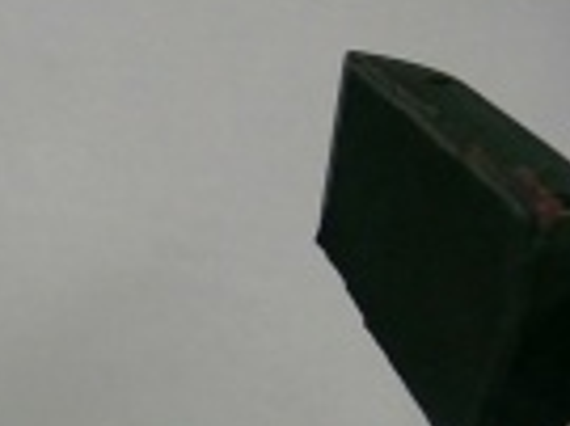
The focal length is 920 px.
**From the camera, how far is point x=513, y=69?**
326 mm

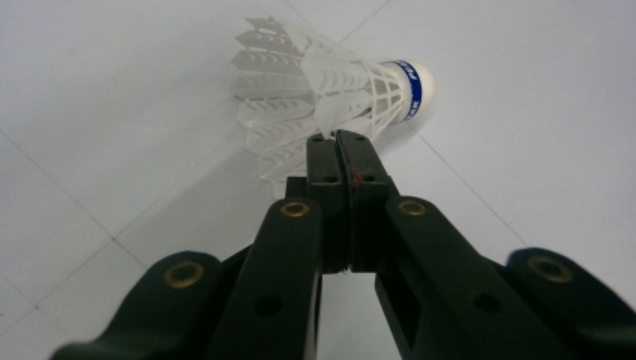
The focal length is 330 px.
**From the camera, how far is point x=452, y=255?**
63 mm

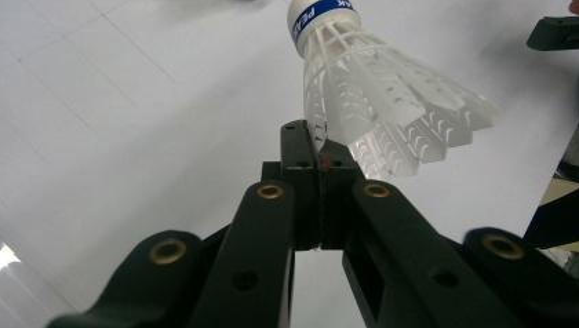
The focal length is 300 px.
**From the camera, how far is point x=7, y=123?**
179 mm

